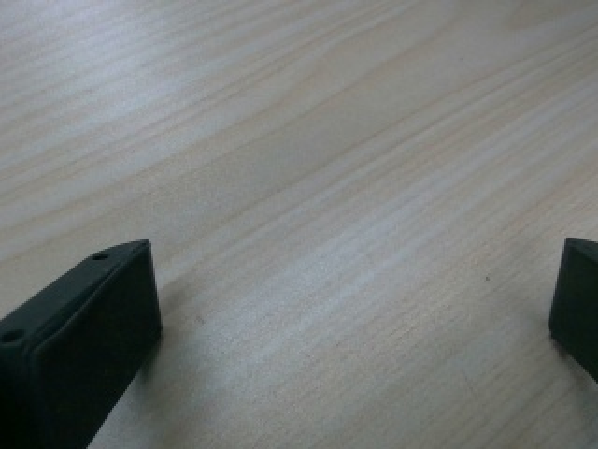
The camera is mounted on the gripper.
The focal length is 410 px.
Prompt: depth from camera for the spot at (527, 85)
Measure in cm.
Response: 16.5 cm.

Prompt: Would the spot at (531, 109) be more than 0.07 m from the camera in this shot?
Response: yep

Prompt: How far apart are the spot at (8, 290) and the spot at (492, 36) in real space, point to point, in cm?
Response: That's roughly 21.5 cm.

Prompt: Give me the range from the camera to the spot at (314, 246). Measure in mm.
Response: Roughly 135 mm.

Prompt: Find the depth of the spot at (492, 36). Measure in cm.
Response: Around 17.9 cm.

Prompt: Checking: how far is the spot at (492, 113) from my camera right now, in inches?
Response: The depth is 6.2 in.

